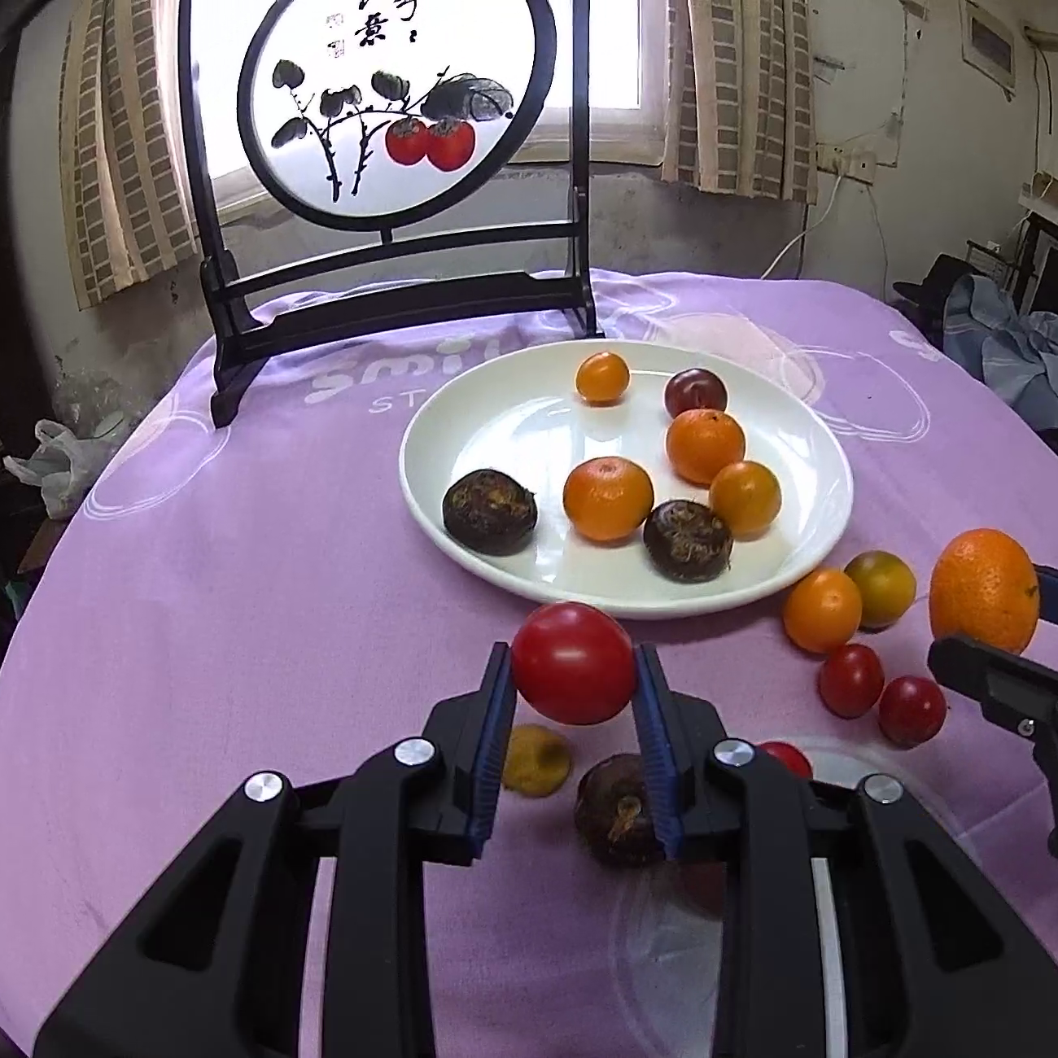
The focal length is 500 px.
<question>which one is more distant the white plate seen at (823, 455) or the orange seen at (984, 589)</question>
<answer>the white plate</answer>
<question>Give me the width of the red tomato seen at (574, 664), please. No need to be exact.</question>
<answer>3 centimetres</answer>
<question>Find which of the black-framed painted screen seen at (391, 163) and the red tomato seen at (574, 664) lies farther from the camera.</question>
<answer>the black-framed painted screen</answer>
